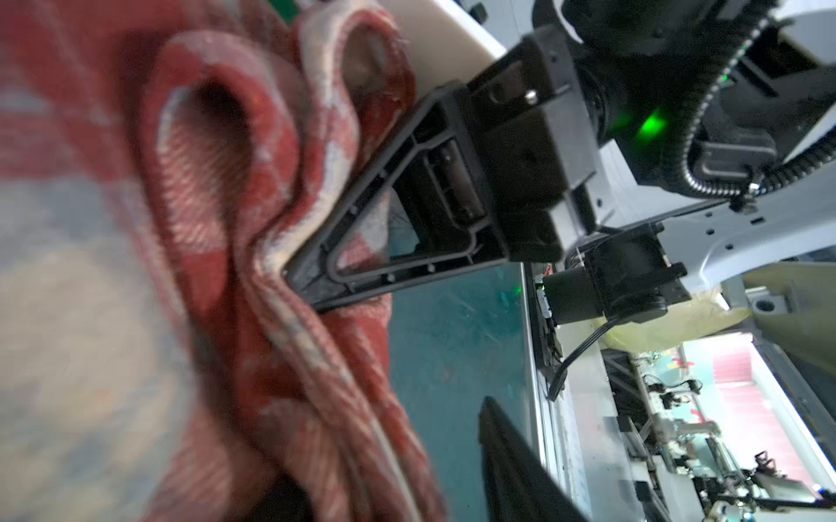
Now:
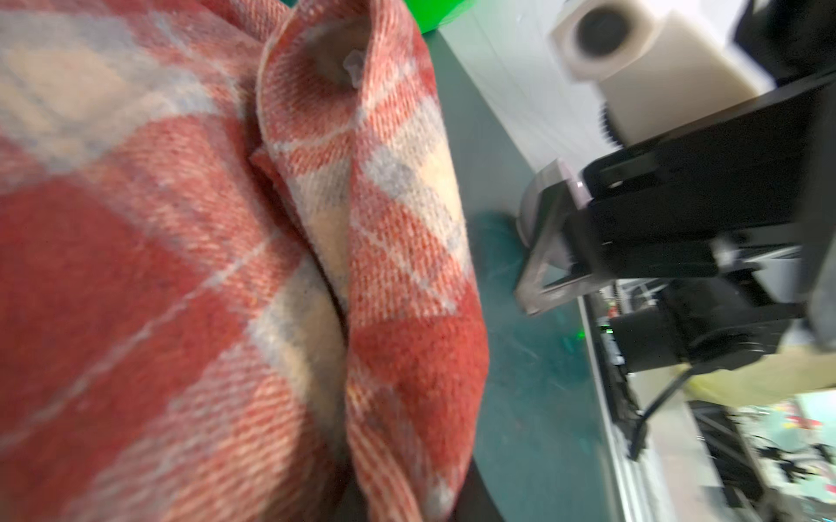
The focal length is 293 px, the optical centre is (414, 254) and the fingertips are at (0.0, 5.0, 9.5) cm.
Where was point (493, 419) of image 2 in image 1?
[423, 367]
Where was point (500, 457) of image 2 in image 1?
[425, 402]
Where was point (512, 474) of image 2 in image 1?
[438, 418]
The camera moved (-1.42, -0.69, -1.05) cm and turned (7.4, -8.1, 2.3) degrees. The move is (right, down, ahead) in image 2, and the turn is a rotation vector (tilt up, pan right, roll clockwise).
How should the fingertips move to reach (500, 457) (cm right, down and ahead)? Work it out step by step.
In image 1: (425, 402)
Lens distortion: small
Corrected for the turn = (425, 402) rotated by (-7.4, 8.1, -2.3) degrees = (477, 455)
Parallax in x = 477 - 500 = -23 px
Pixels from centre = 477 - 414 = 63 px
Depth = (focal length * move right - pixels from centre * move ahead) / parallax = (293 * (-1.42) - 63 * (-1.05)) / (-23) = (-416.06 - (-66.15)) / (-23) = -349.91 / (-23) = 15.2 cm
Right of the camera ~ 4.4 cm
Down from the camera ~ 9.9 cm
Offset = (right, down, depth) - fingertips = (4.4, 9.9, 15.2) - (0.0, 5.0, 9.5) = (4.4, 4.9, 5.7) cm
Would closing now pinch that exact spot? no
